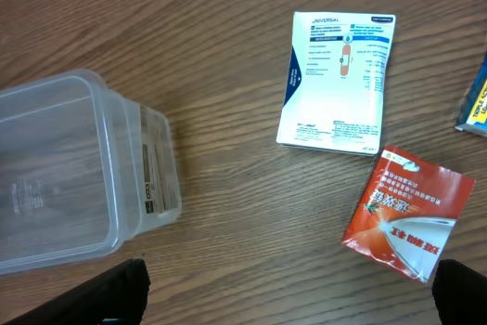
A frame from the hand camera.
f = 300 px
> Do you know how wide the red packet seen at column 410, row 214 is?
(A) 132mm
(B) 68mm
(C) 257mm
B
> What's the range from the camera to the red packet seen at column 410, row 214?
(A) 162mm
(B) 457mm
(C) 323mm
(D) 229mm
D
> When you look at this picture and think about how far things are from the camera, which would you say is nearer, the container seen at column 81, row 176 or the white packet seen at column 340, row 82?
(A) the container
(B) the white packet
B
